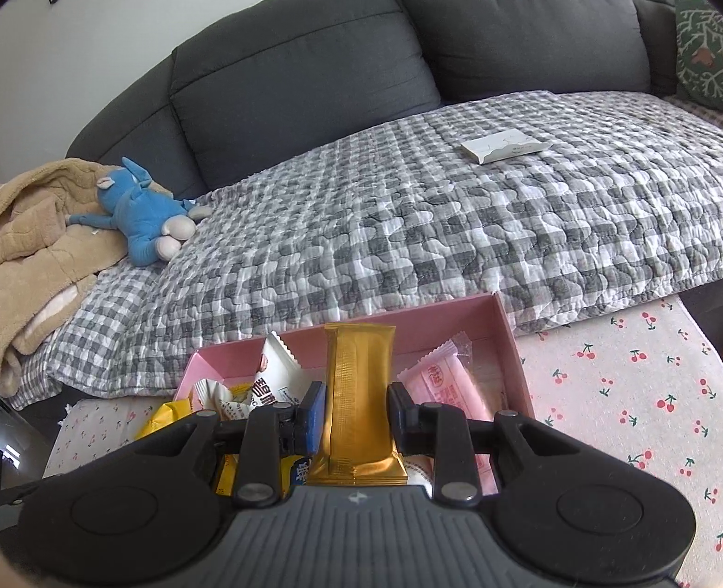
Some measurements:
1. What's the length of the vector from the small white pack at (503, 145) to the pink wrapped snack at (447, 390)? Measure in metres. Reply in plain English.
It's about 0.280 m.
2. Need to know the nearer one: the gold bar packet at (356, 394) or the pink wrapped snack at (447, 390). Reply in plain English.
The gold bar packet is closest.
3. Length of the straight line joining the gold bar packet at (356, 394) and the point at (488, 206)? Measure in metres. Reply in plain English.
It's about 0.202 m.
